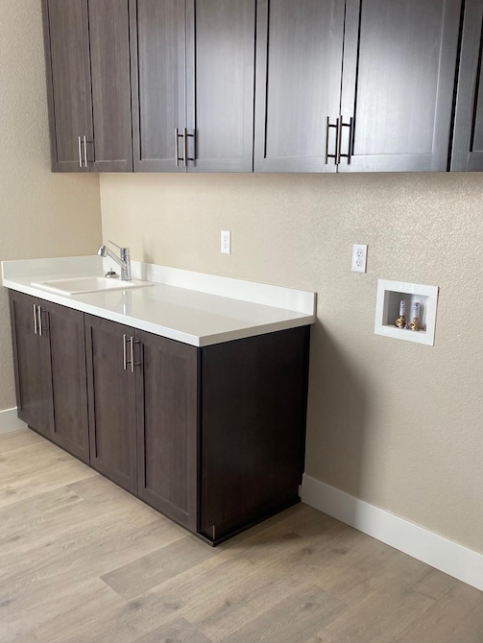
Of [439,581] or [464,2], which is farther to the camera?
[439,581]

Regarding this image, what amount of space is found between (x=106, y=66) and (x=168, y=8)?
0.53 metres

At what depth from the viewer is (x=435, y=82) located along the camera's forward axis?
1.77m

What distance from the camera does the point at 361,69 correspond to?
6.42 ft

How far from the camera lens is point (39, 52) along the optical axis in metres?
3.38

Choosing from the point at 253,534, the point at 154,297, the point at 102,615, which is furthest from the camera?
the point at 154,297

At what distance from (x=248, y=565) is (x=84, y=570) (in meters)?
0.60

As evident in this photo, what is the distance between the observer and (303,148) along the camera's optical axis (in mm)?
2159

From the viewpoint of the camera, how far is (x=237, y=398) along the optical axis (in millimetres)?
2353

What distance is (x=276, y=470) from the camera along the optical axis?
102 inches

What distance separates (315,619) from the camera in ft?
6.59

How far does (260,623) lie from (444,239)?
1428mm

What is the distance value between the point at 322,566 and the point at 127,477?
37.3 inches

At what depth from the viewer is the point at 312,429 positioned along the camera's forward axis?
2.68m

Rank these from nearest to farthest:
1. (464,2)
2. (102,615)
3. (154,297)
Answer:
(464,2) < (102,615) < (154,297)

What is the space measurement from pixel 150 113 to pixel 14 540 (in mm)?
1896

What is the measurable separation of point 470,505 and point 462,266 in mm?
849

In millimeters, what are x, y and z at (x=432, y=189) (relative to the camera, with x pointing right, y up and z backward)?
(663, 458, -2117)

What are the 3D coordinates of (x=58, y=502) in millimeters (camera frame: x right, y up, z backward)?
(-819, -809, -2745)

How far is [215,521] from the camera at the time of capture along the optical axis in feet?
7.84

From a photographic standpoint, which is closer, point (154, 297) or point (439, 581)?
point (439, 581)

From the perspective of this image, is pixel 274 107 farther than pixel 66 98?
No

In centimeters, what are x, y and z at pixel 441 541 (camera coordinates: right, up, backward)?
(74, -82, -225)
